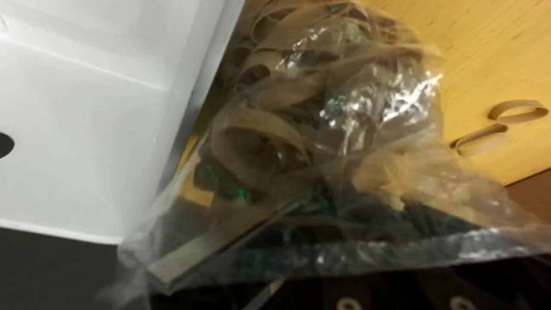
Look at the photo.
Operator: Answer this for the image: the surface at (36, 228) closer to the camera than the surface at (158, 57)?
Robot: yes
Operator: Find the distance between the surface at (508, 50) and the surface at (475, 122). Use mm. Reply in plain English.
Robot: ~83mm
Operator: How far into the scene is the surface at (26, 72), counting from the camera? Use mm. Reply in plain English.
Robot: Depth: 249mm.
